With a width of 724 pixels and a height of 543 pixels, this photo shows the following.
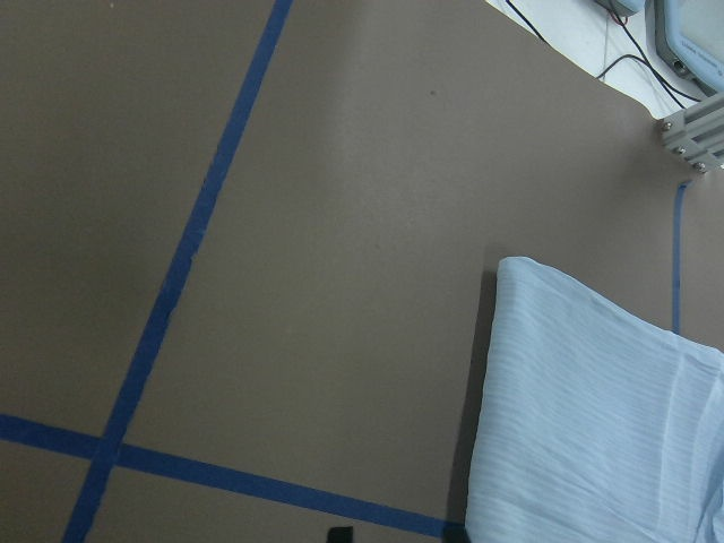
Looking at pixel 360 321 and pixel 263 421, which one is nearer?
pixel 263 421

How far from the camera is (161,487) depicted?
242 mm

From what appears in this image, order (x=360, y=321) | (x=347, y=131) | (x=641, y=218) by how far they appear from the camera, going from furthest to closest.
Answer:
(x=641, y=218) → (x=347, y=131) → (x=360, y=321)

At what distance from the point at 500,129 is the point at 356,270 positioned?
0.179 meters

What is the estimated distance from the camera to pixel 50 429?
22.7 cm

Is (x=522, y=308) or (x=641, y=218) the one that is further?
(x=641, y=218)

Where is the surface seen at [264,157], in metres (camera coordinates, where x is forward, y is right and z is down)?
(0.307, -0.057, -0.068)

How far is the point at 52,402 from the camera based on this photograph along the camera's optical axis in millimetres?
230

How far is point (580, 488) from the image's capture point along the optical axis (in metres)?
0.358

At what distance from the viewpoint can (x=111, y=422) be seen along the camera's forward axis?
0.239 meters

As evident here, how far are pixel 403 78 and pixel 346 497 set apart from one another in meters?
0.276

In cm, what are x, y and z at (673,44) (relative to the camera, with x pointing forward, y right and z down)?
(72.9, 43.3, -32.0)

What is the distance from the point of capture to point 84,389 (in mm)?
237

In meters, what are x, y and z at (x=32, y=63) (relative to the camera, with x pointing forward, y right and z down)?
(0.259, -0.164, -0.105)

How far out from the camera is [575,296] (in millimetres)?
399

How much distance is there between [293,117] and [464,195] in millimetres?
132

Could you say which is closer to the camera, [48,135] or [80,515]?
[80,515]

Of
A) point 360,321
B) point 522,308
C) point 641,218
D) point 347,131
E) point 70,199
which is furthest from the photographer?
point 641,218

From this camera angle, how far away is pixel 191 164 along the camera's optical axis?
285 millimetres

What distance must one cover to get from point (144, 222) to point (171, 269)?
28 millimetres

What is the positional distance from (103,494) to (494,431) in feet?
0.737

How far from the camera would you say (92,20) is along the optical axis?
27.8cm

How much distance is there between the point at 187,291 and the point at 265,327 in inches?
1.76
